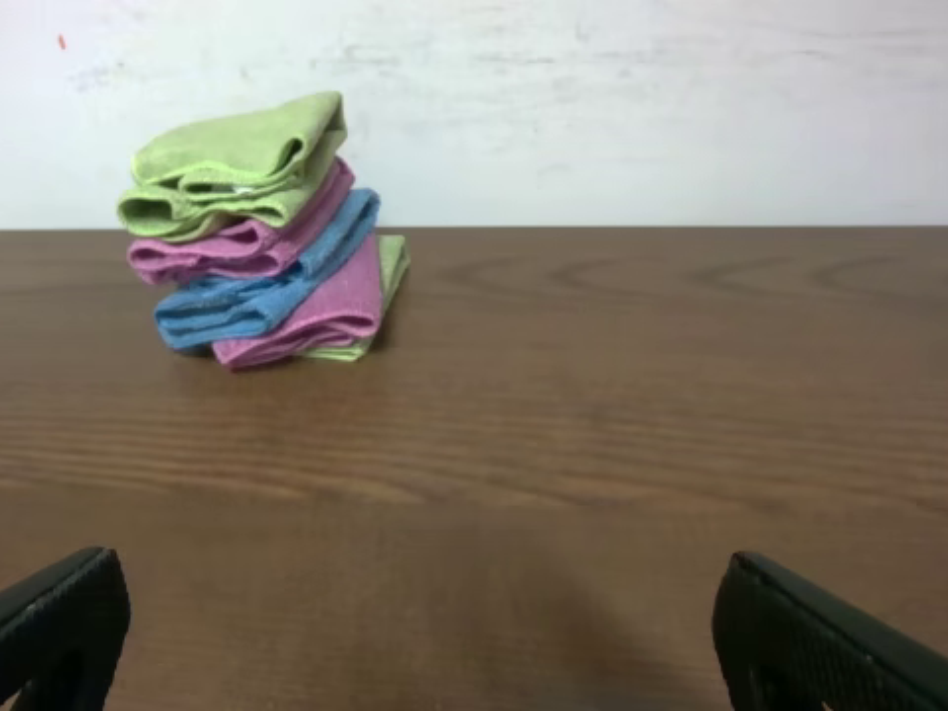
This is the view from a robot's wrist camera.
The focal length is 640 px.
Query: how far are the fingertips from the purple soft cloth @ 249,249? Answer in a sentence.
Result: The purple soft cloth @ 249,249 lies roughly 323 millimeters from the fingertips.
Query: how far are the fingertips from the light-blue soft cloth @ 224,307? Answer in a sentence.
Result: The light-blue soft cloth @ 224,307 lies roughly 340 millimeters from the fingertips.
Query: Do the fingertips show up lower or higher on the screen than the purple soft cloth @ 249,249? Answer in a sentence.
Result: In the picture, the fingertips appear lower than the purple soft cloth @ 249,249.
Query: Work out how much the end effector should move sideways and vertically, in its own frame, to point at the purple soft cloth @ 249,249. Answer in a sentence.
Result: In gripper coordinates, pointing the fingers straight at the purple soft cloth @ 249,249 calls for a shift of 99 millimeters left and 40 millimeters down.
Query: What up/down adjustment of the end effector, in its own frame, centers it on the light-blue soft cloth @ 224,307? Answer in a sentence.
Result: The up/down offset of the light-blue soft cloth @ 224,307 from the tool axis, in the end effector's frame, is 78 millimeters down.
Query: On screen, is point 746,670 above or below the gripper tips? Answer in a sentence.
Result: Point 746,670 appears below the gripper tips in the photo.
